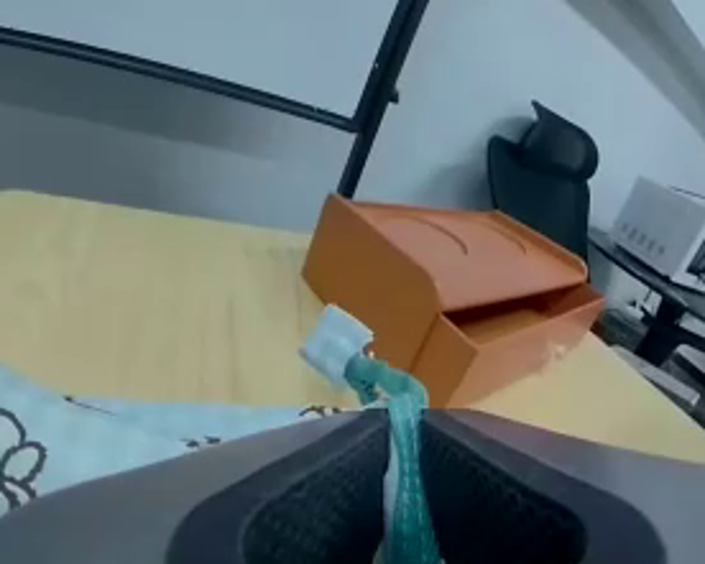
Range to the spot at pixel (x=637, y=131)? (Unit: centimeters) about 108.2 cm
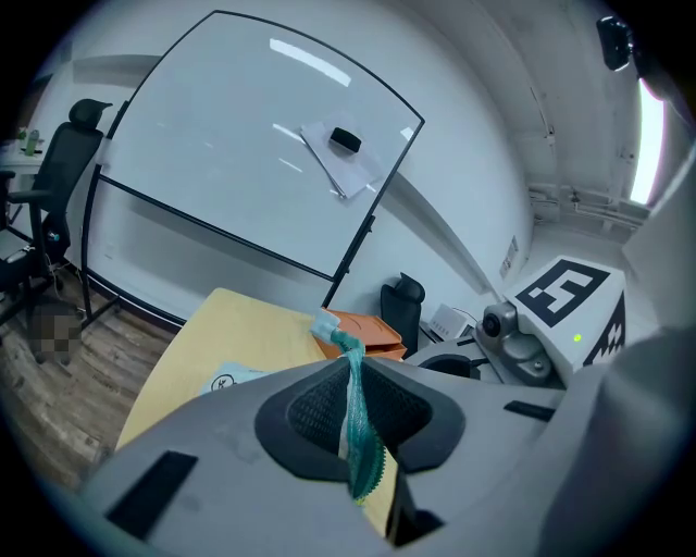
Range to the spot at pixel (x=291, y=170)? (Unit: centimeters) about 48.3 cm
